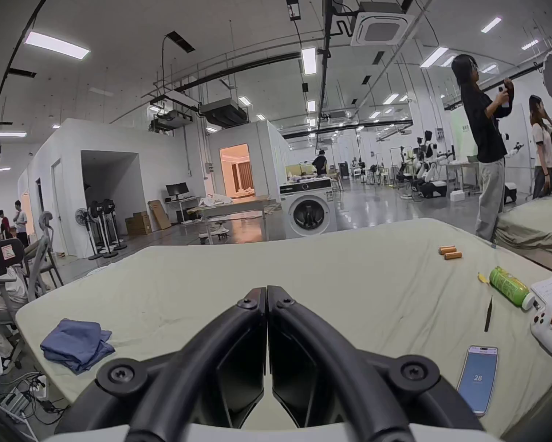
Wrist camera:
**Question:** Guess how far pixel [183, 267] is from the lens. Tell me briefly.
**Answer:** Looks like 98 cm.

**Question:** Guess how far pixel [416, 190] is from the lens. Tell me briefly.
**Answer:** Looks like 477 cm.

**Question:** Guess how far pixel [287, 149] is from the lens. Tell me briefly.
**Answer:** Looks like 851 cm.

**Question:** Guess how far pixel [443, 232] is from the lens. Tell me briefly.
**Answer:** Looks like 80 cm.

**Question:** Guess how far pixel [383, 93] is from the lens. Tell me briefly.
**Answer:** Looks like 704 cm.

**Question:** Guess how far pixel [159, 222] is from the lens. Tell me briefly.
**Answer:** Looks like 545 cm.

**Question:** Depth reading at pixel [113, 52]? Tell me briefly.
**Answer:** 323 cm.

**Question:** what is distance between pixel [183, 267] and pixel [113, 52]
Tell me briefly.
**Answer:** Close to 680 cm.

